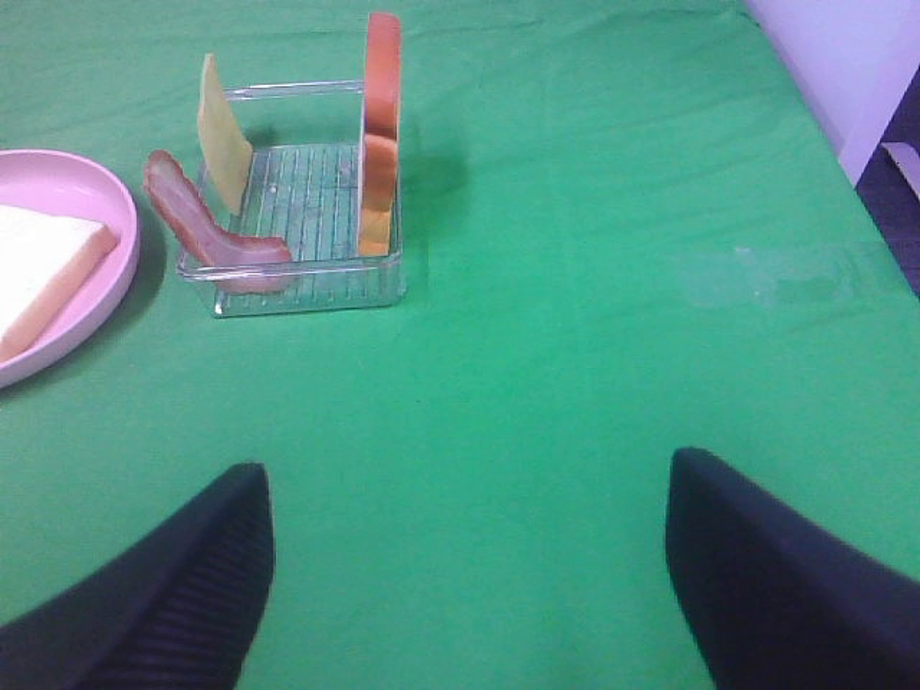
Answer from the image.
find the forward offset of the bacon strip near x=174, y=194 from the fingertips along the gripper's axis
About 0.325 metres along the axis.
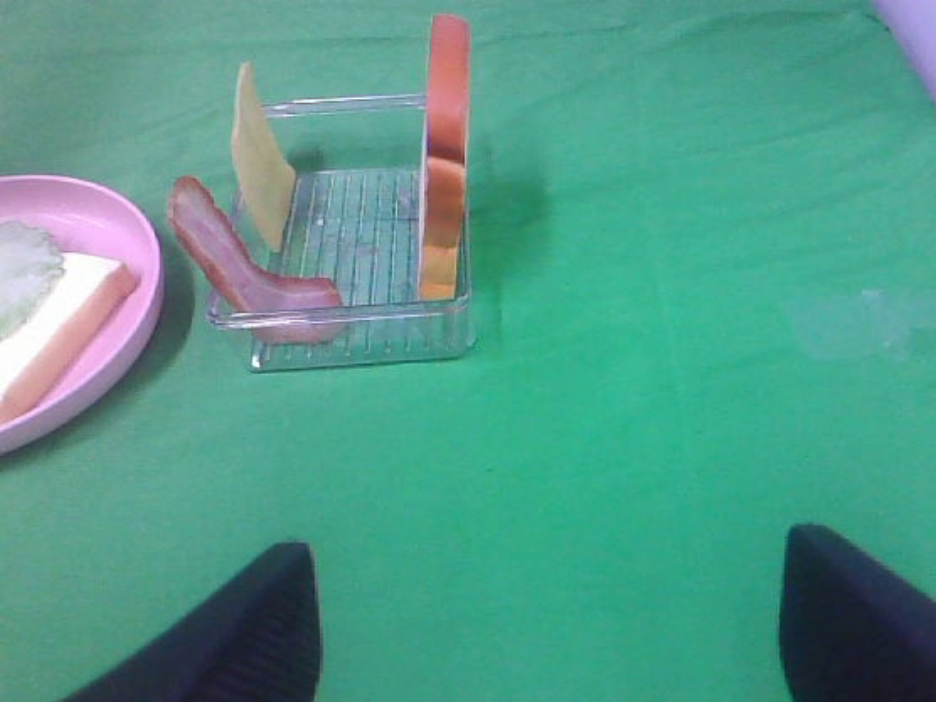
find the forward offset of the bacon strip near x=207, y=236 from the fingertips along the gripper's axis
About 0.325 metres along the axis.
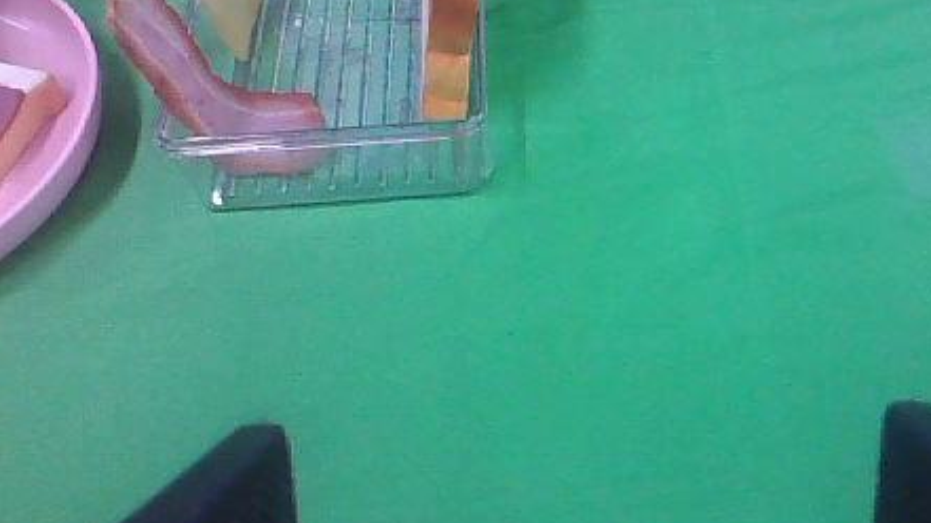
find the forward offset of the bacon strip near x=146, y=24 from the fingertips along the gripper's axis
About 0.322 metres along the axis.
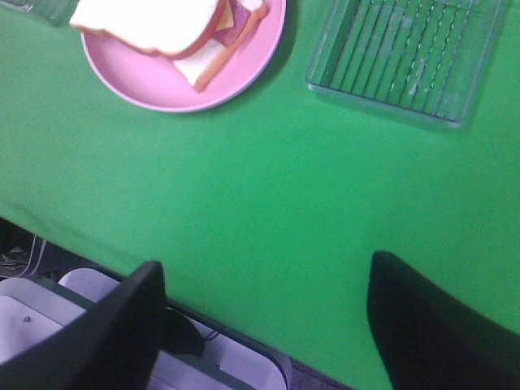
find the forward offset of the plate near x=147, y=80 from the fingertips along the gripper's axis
About 0.324 metres along the axis.
